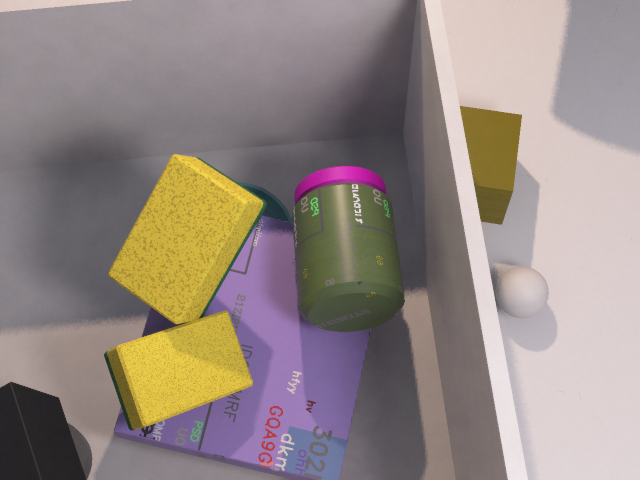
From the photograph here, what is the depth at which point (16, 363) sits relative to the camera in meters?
0.801

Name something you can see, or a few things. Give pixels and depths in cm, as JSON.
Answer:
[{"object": "sponge", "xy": [177, 369], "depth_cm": 68.3}, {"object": "block", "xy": [492, 158], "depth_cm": 80.4}]

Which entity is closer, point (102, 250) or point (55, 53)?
point (55, 53)

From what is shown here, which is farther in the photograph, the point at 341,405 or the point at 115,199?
the point at 115,199

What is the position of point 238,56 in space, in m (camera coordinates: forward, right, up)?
(0.756, -0.064, 0.143)

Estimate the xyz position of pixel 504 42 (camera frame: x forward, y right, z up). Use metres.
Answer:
(0.929, 0.177, 0.189)

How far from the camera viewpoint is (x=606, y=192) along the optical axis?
0.858 metres

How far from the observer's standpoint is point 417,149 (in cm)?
79.4

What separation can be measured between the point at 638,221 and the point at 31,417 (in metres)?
0.527

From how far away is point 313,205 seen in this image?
28.34 inches

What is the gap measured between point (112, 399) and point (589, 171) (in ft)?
1.504

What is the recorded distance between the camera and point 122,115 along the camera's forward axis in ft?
2.676

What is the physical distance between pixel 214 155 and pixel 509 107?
27.5 centimetres

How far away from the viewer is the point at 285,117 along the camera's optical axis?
0.842 metres

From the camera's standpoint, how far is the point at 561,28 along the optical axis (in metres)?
0.934

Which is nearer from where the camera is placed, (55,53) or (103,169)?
(55,53)

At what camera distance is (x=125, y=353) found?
0.667 meters

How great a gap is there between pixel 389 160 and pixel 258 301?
0.198 m
